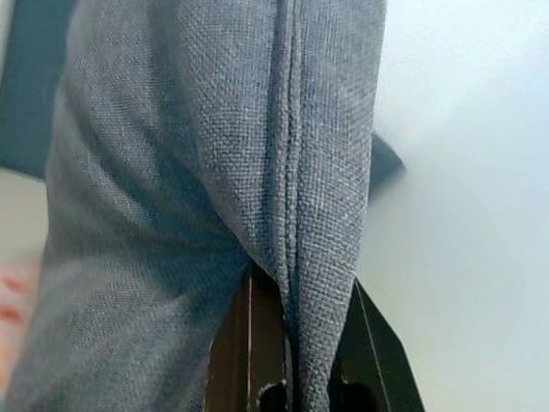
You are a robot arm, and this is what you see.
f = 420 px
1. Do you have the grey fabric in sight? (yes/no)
Yes
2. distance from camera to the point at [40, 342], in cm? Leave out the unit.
14.2
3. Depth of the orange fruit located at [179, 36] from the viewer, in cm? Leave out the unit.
Not in this picture
